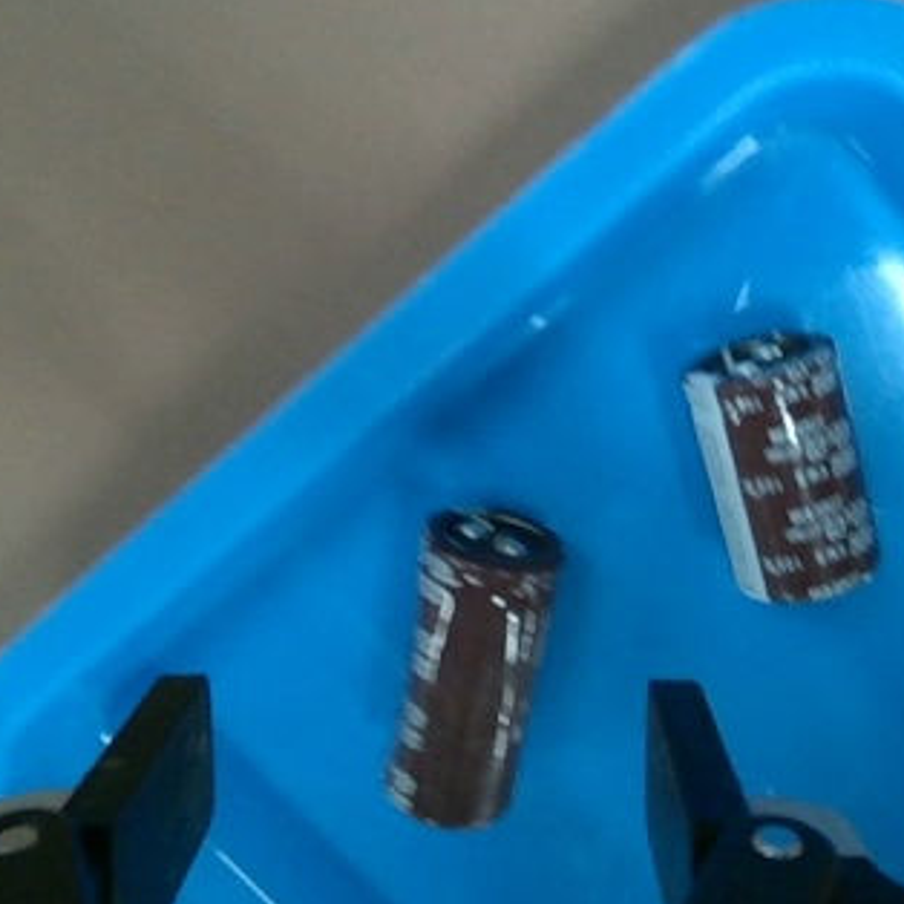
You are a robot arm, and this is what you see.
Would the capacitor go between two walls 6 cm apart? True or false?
true
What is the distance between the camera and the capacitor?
22.3 cm
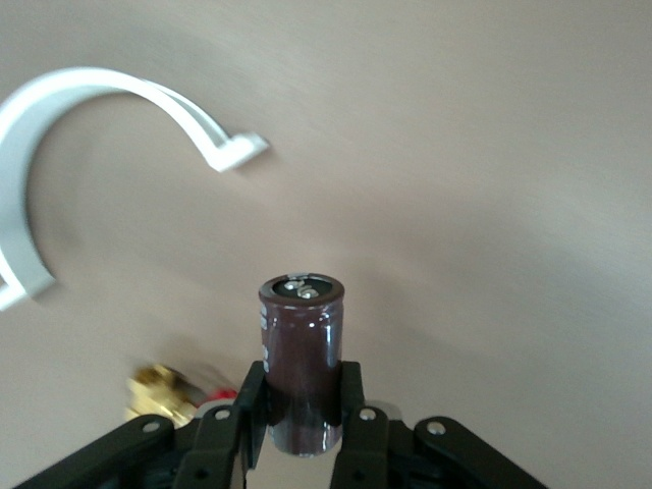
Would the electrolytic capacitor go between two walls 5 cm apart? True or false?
true
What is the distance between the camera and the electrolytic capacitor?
13.9 cm
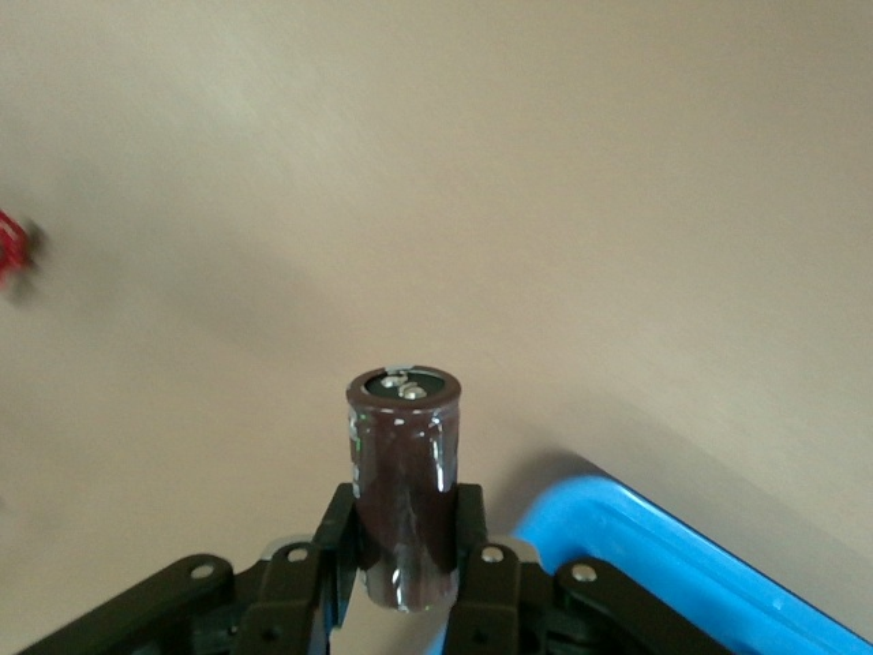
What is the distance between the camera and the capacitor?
14.1 cm
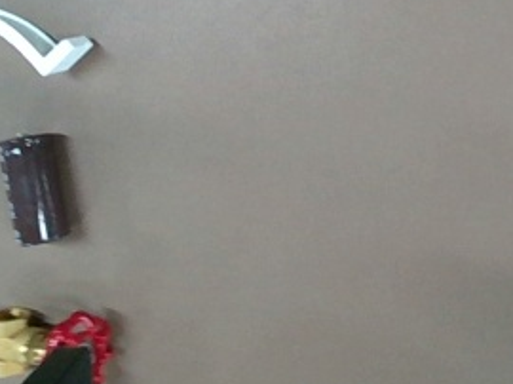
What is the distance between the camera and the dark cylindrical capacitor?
41.6 cm
